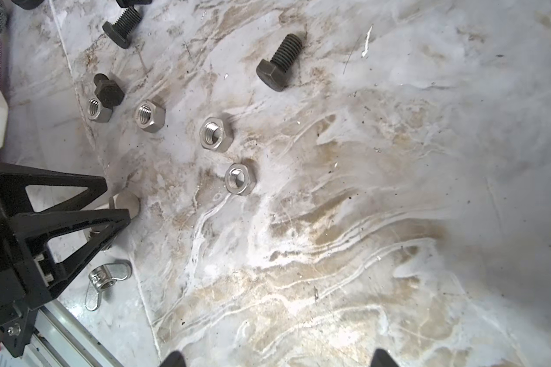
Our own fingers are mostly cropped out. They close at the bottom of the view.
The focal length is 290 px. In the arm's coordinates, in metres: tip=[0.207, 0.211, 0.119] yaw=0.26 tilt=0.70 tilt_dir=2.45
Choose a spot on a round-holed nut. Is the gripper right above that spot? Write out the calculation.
Round-holed nut: at (215, 130)
Spot straight below the gripper: (351, 298)
Gap right in the image ~ -0.106 m
Gap up in the image ~ 0.115 m
Image right, in the arm's axes = (cos(yaw), sin(yaw)) = (cos(0.26), sin(0.26)) = (0.966, 0.257)
Image up, in the arm's axes = (-sin(yaw), cos(yaw)) = (-0.257, 0.966)
Move = gap right * image right + gap up * image up = -0.106 * (0.966, 0.257) + 0.115 * (-0.257, 0.966) = (-0.132, 0.084) m
New position = tip + move = (0.207, 0.211) + (-0.132, 0.084) = (0.075, 0.295) m
Distance to move = sqrt((-0.132)**2 + 0.084**2) = 0.156 m
Lined up (within 0.02 m)? 0.156 >= 0.02, so no
